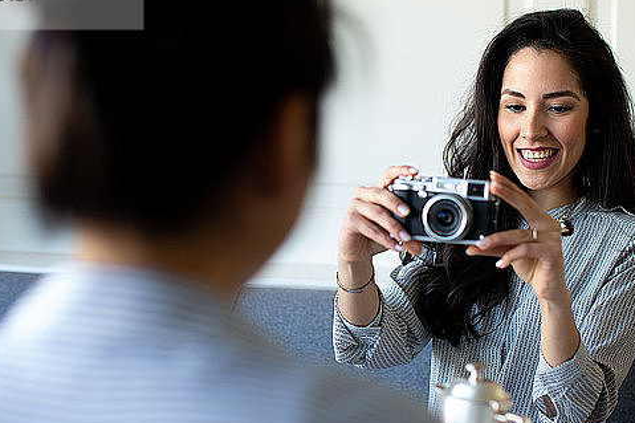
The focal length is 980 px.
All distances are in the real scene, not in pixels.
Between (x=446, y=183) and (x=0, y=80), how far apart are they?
1.63 m

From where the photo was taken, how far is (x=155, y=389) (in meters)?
0.46

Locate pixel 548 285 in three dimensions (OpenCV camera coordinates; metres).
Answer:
(0.31, 0.10, 1.32)

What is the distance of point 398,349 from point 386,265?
68cm

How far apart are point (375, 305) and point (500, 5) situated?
92 centimetres

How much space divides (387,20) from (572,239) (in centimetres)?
85

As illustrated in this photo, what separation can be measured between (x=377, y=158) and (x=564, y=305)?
0.98 metres

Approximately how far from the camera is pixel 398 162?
2249mm

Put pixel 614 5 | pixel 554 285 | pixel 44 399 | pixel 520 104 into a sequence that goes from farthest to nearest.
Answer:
pixel 614 5, pixel 520 104, pixel 554 285, pixel 44 399

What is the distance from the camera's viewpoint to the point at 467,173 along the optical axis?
1.70 m

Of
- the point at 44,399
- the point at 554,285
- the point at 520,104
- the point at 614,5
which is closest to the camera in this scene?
the point at 44,399

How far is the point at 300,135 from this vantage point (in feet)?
1.85

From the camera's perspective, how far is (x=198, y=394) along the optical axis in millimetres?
461

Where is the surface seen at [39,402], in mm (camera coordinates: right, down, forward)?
(-136, 94, 485)

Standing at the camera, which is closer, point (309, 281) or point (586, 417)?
point (586, 417)

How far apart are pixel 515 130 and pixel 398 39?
2.37 ft

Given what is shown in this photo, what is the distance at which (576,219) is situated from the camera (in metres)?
1.58

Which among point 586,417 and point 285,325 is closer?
point 586,417

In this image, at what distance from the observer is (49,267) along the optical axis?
2349 millimetres

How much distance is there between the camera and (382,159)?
226 centimetres

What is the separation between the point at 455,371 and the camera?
1582mm

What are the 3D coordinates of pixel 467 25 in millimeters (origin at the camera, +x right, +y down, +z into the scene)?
(335, -415, 2178)

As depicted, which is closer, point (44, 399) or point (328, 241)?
point (44, 399)
